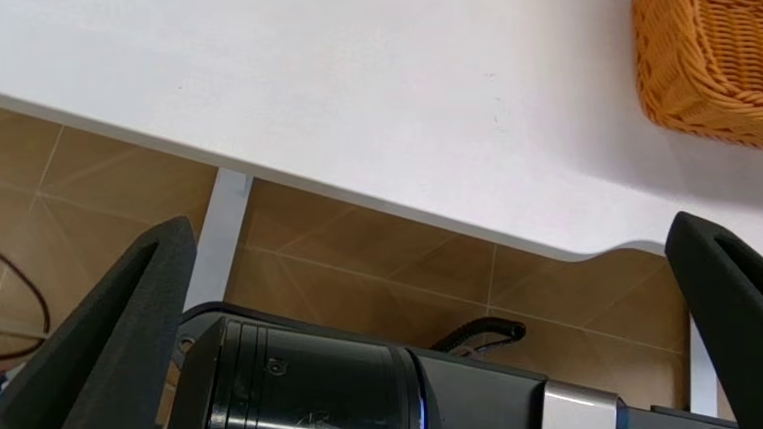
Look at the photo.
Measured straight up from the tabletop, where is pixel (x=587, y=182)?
Approximately 0.0 centimeters.

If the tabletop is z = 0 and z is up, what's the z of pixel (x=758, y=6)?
Approximately 1.9 centimeters.

